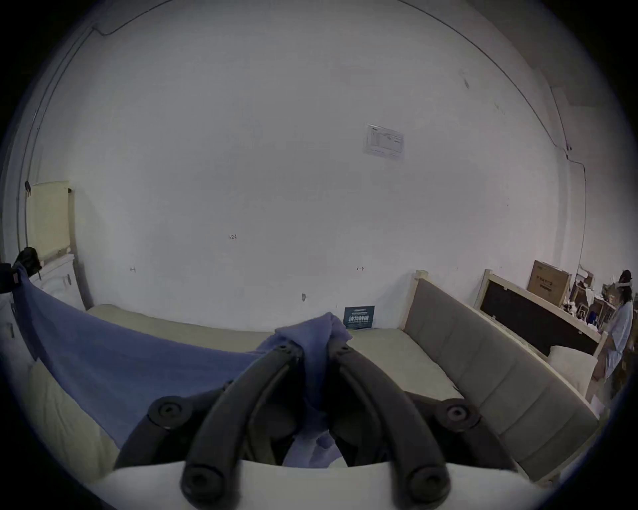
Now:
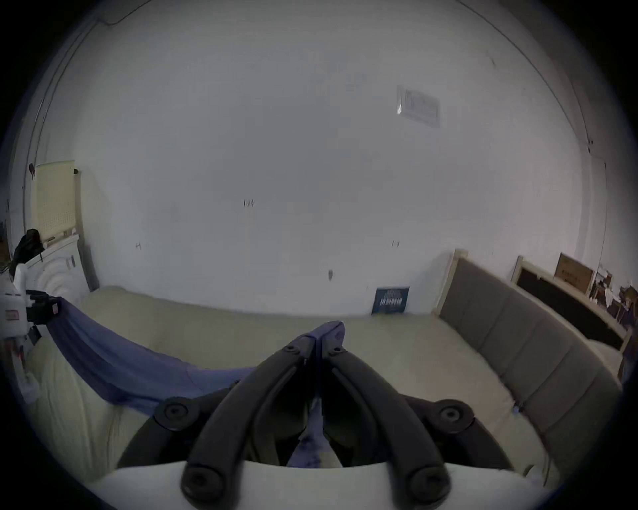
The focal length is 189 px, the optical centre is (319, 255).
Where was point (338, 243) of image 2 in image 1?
[309, 271]
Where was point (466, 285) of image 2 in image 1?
[424, 303]
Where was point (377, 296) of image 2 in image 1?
[346, 314]
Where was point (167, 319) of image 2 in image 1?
[163, 337]
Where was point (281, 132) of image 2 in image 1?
[259, 175]
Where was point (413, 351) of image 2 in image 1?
[375, 361]
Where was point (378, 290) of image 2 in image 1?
[346, 309]
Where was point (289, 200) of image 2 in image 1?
[266, 236]
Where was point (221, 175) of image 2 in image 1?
[207, 212]
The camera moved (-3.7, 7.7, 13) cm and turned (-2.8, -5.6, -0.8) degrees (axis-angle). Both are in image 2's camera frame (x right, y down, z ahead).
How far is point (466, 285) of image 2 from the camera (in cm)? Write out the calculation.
Same point in image 1: (424, 303)
Lens distortion: too large to triangulate
Depth: about 65.7 cm
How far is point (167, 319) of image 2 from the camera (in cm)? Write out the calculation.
Same point in image 1: (163, 337)
Lens distortion: too large to triangulate
Depth: about 60.6 cm
